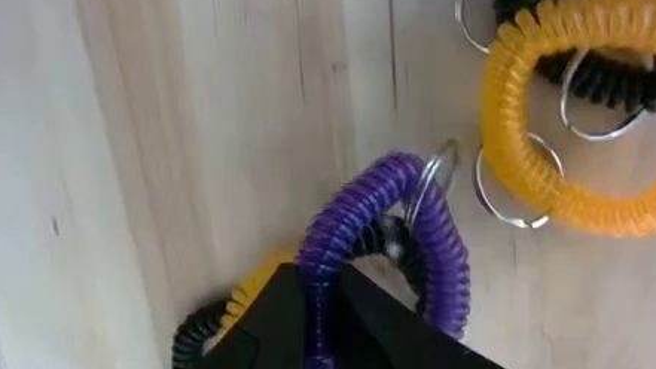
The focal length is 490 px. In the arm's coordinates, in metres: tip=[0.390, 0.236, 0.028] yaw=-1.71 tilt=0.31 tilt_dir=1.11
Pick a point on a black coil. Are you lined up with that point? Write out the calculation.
Black coil: at (613, 84)
Going straight down, the gripper lands at: (346, 249)
Offset right in the picture ≈ 0.055 m
Offset up in the picture ≈ 0.045 m
Picture right, in the arm's axes = (cos(yaw), sin(yaw)) = (cos(-1.71), sin(-1.71)) = (-0.139, -0.990)
Picture up, in the arm's axes = (-sin(yaw), cos(yaw)) = (0.990, -0.139)
Move = offset right × picture right + offset up × picture up = 0.055 × (-0.139, -0.990) + 0.045 × (0.990, -0.139) = (0.037, -0.061) m
Goal = tip + move = (0.390, 0.236) + (0.037, -0.061) = (0.427, 0.175) m
Length of the move = √(0.037² + (-0.061)²) = 0.071 m
Lined up (within 0.02 m)? 0.071 ≥ 0.02, so no
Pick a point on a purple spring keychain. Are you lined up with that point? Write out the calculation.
Purple spring keychain: at (394, 180)
Going straight down, the gripper lands at: (346, 249)
Offset right in the picture ≈ 0.013 m
Offset up in the picture ≈ 0.023 m
Picture right, in the arm's axes = (cos(yaw), sin(yaw)) = (cos(-1.71), sin(-1.71)) = (-0.139, -0.990)
Picture up, in the arm's axes = (-sin(yaw), cos(yaw)) = (0.990, -0.139)
Move = offset right × picture right + offset up × picture up = 0.013 × (-0.139, -0.990) + 0.023 × (0.990, -0.139) = (0.021, -0.016) m
Goal = tip + move = (0.390, 0.236) + (0.021, -0.016) = (0.411, 0.220) m
Length of the move = √(0.021² + (-0.016)²) = 0.026 m
Lined up (within 0.02 m)? 0.026 ≥ 0.02, so no
